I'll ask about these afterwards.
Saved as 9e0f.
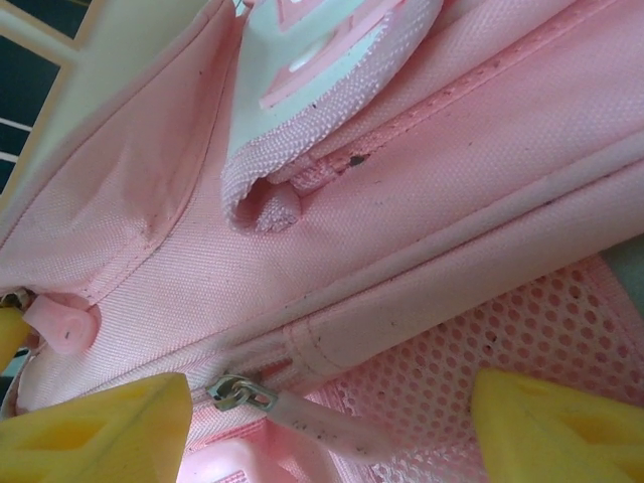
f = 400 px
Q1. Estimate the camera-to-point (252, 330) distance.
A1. 9.8 centimeters

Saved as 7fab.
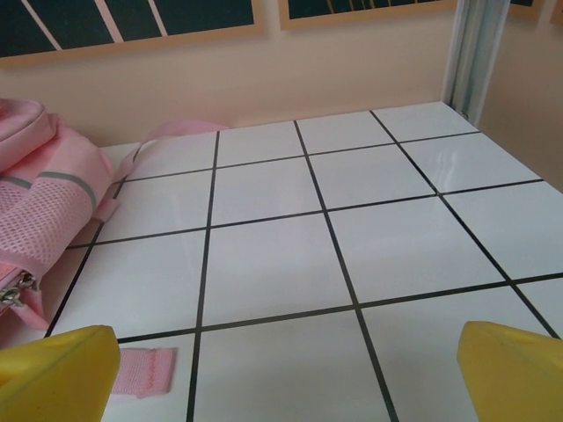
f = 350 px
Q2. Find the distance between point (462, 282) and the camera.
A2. 22.3 centimeters

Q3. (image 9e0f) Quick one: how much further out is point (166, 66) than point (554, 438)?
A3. 5.2 centimeters

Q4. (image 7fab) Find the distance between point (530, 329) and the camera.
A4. 19.3 centimeters

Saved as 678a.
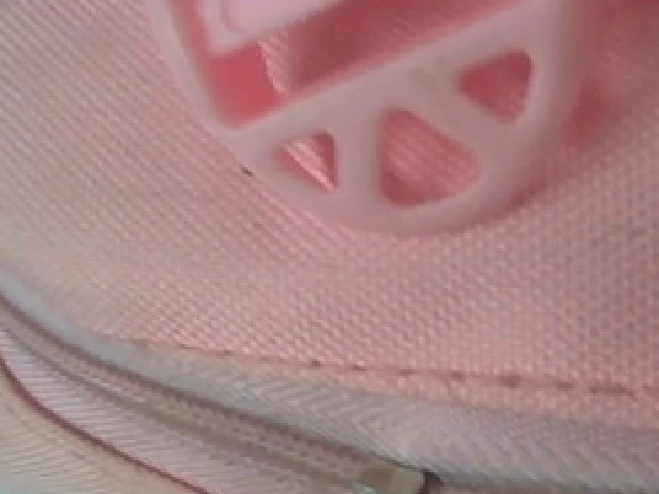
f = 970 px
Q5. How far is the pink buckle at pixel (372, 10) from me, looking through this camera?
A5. 6.8 centimeters

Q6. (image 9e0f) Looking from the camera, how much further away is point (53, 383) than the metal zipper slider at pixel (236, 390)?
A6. 3.3 centimeters

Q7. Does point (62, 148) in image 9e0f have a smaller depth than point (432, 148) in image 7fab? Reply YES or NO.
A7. YES

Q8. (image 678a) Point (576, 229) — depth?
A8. 6.9 centimeters

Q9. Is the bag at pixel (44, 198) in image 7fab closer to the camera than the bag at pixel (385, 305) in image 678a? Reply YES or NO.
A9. NO

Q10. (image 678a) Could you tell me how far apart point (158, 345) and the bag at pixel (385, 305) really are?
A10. 2.1 centimeters

